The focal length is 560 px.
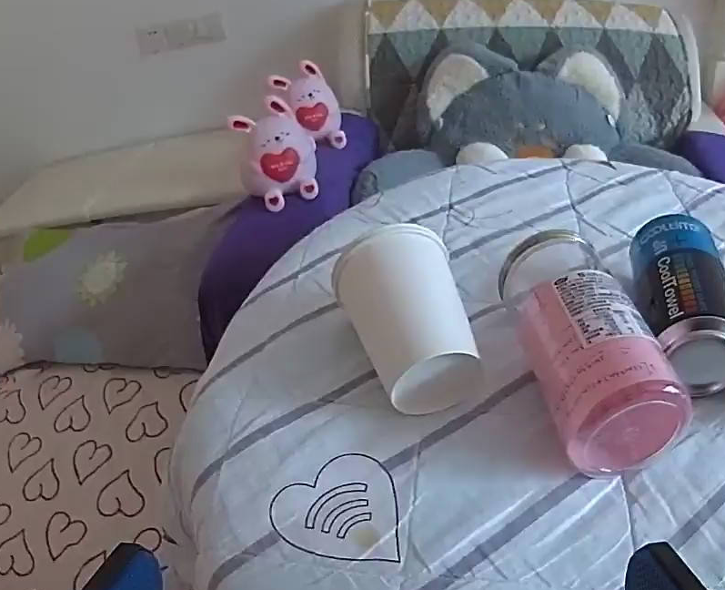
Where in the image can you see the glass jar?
(594, 371)

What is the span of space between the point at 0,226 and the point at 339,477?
4.860 ft

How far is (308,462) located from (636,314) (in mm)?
190

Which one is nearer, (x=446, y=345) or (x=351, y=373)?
(x=446, y=345)

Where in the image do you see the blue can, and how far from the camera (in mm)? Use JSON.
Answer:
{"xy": [685, 298], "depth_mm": 277}

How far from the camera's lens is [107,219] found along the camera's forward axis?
49.50 inches

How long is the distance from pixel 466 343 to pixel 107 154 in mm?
1584

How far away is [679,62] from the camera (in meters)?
0.965

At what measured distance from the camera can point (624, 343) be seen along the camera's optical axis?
0.799ft

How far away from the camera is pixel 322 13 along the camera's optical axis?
1.254 meters

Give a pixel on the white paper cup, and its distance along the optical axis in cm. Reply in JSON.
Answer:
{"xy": [407, 316], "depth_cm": 29.3}

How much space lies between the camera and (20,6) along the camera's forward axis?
129.9cm

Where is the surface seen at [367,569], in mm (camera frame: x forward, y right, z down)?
(234, 1, 124)

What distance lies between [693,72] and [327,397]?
43.45 inches

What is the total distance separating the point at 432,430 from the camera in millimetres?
296

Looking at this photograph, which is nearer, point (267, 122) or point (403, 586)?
point (403, 586)

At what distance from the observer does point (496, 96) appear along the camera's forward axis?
0.964m

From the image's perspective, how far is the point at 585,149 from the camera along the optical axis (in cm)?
92.5

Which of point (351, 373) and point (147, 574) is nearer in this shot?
point (147, 574)

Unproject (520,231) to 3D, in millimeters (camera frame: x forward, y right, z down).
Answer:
(442, 127, -54)
